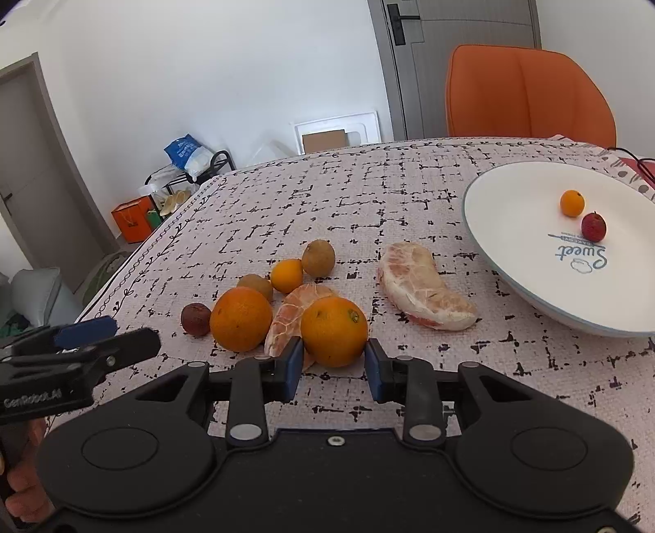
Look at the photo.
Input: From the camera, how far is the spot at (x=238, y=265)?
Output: 26 centimeters.
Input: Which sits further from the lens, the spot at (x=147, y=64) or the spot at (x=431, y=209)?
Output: The spot at (x=147, y=64).
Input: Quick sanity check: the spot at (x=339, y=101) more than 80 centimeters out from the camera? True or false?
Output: True.
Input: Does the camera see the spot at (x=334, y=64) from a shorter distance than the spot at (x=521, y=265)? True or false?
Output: False.
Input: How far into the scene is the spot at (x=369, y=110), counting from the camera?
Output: 148 centimeters.
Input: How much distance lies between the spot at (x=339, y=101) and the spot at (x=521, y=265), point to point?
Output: 157 centimeters.
